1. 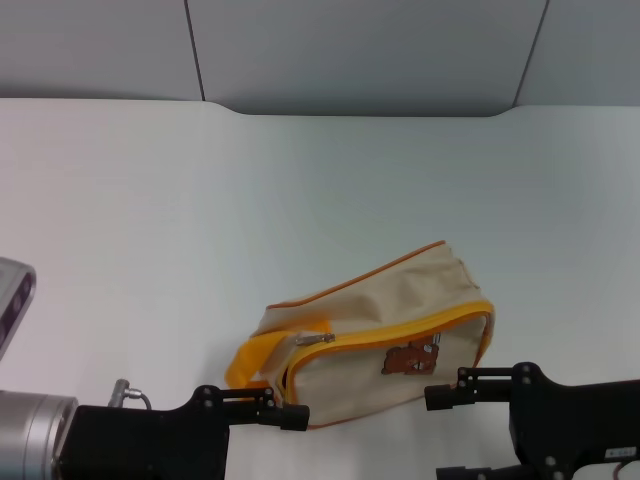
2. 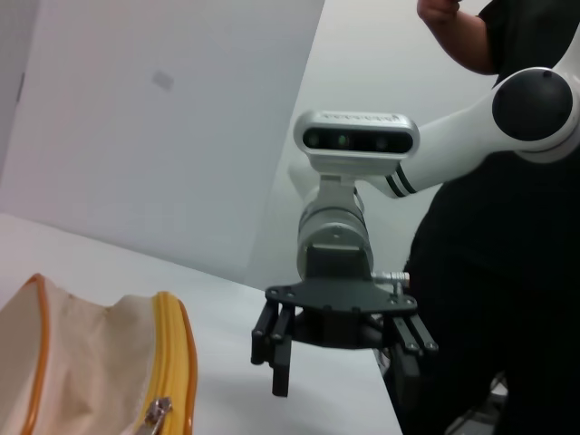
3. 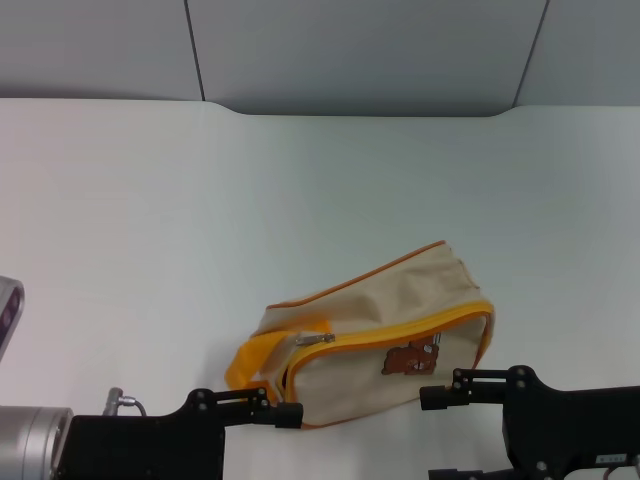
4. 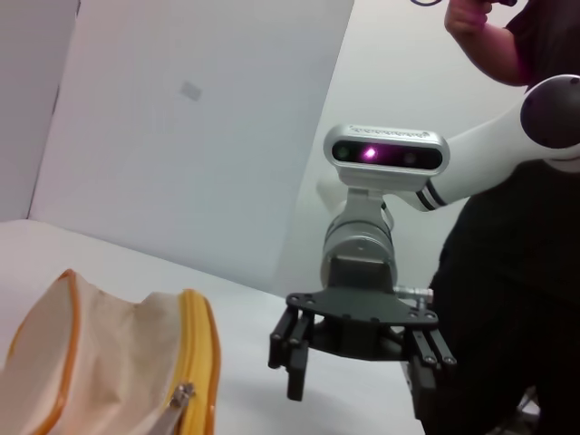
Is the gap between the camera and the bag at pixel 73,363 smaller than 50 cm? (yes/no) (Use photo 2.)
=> yes
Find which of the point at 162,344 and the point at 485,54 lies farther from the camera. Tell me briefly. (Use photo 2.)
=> I'd go with the point at 485,54.
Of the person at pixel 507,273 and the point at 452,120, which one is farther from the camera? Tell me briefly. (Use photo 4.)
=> I'd go with the point at 452,120.
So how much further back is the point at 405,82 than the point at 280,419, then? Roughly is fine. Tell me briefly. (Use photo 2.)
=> The point at 405,82 is 121 cm farther back.
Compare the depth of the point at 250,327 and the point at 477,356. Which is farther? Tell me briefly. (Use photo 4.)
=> Probably the point at 477,356.
